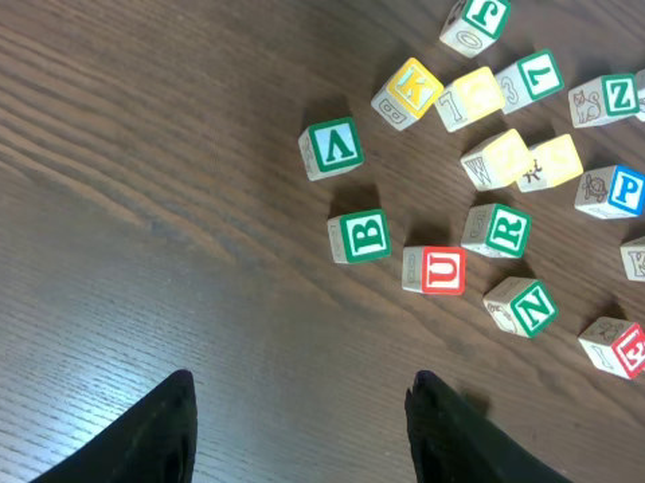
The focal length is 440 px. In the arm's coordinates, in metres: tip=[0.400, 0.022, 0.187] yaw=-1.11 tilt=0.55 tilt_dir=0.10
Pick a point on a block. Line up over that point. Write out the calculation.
Block: pixel (405, 99)
Going straight down, the gripper lands at: (234, 308)
Gap right in the picture ~ 0.104 m
Gap up in the picture ~ 0.135 m
Picture right, in the arm's axes = (cos(yaw), sin(yaw)) = (cos(-1.11), sin(-1.11)) = (0.445, -0.896)
Picture up, in the arm's axes = (-sin(yaw), cos(yaw)) = (0.896, 0.445)
Move = gap right * picture right + gap up * picture up = 0.104 * (0.445, -0.896) + 0.135 * (0.896, 0.445) = (0.167, -0.033) m
Goal = tip + move = (0.400, 0.022) + (0.167, -0.033) = (0.567, -0.011) m
Distance to move = sqrt(0.167**2 + (-0.033)**2) = 0.170 m
Lined up before the move (within 0.02 m)? 0.170 >= 0.02, so no
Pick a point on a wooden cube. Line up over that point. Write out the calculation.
Wooden cube: pixel (613, 340)
Going straight down, the gripper lands at: (234, 308)
Gap right in the picture ~ 0.265 m
Gap up in the picture ~ -0.023 m
Picture right, in the arm's axes = (cos(yaw), sin(yaw)) = (cos(-1.11), sin(-1.11)) = (0.445, -0.896)
Picture up, in the arm's axes = (-sin(yaw), cos(yaw)) = (0.896, 0.445)
Move = gap right * picture right + gap up * picture up = 0.265 * (0.445, -0.896) + (-0.023) * (0.896, 0.445) = (0.097, -0.248) m
Goal = tip + move = (0.400, 0.022) + (0.097, -0.248) = (0.497, -0.226) m
Distance to move = sqrt(0.097**2 + (-0.248)**2) = 0.266 m
Lined up before the move (within 0.02 m)? 0.266 >= 0.02, so no
